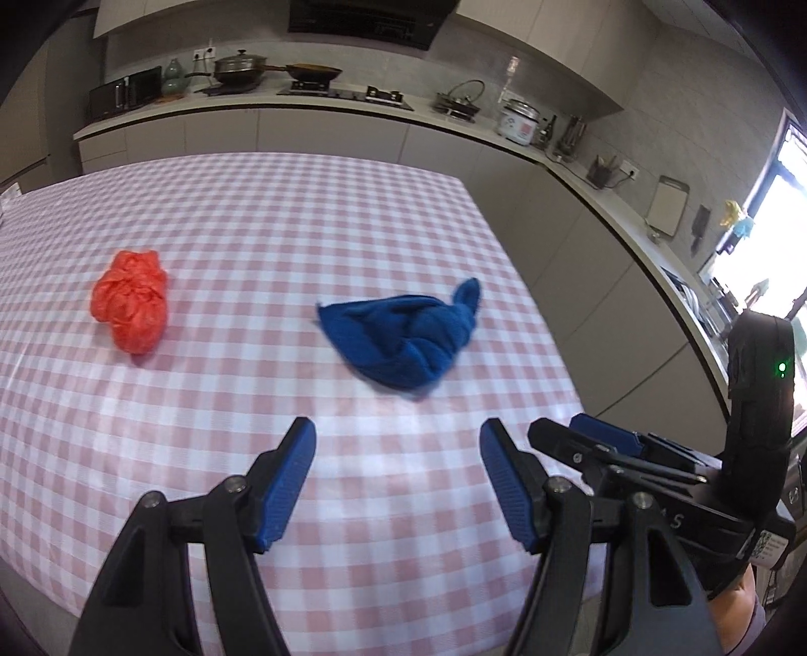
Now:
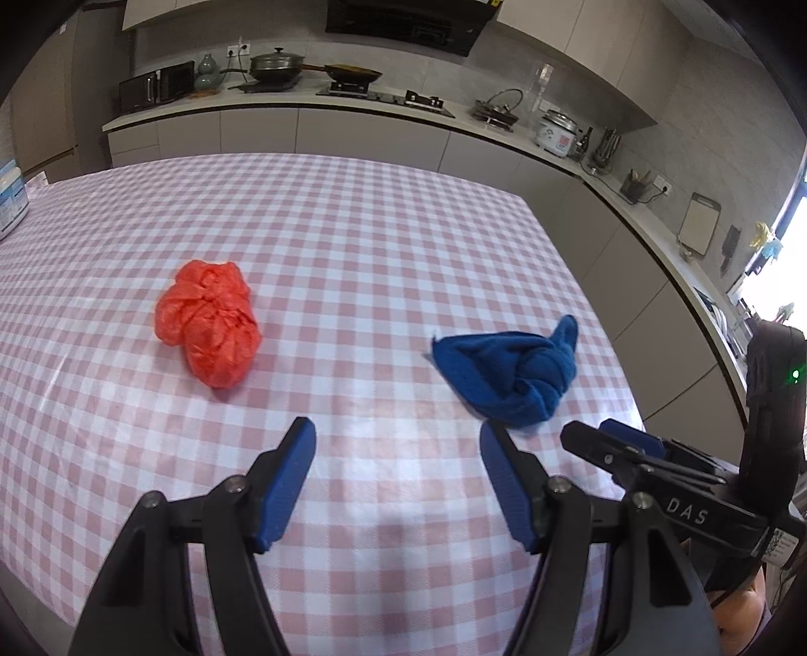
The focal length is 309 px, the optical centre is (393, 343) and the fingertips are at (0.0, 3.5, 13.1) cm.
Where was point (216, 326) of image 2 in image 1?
[130, 300]
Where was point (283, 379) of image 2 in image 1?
[186, 346]
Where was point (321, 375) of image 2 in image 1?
[217, 341]
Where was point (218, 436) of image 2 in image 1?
[130, 395]
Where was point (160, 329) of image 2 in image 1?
[92, 308]
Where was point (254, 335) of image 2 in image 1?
[159, 307]
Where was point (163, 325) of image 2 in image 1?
[94, 304]
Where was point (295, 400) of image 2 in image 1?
[193, 364]
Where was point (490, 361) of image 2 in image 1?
[377, 323]
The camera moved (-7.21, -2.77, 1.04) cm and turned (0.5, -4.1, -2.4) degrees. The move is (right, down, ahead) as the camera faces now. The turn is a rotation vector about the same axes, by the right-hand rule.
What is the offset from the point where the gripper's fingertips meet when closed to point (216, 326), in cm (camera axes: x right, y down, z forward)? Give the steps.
Same point in image 1: (130, 300)
Lens distortion: too large to triangulate
Depth by eye ≈ 17.2 cm
Right of the camera ≈ -11.2 cm
Down from the camera ≈ -1.1 cm
Offset = (right, down, depth) - fingertips = (-11.2, -1.1, 17.2) - (0.0, 3.5, 13.1) = (-11.2, -4.6, 4.1) cm
Between the fingers? no
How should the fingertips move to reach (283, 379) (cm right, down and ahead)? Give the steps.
Same point in image 1: (186, 346)
Lens distortion: too large to triangulate
Depth by eye ≈ 20.6 cm
Right of the camera ≈ -7.7 cm
Down from the camera ≈ 2.5 cm
Offset = (right, down, depth) - fingertips = (-7.7, 2.5, 20.6) - (0.0, 3.5, 13.1) = (-7.7, -1.0, 7.5) cm
Between the fingers? no
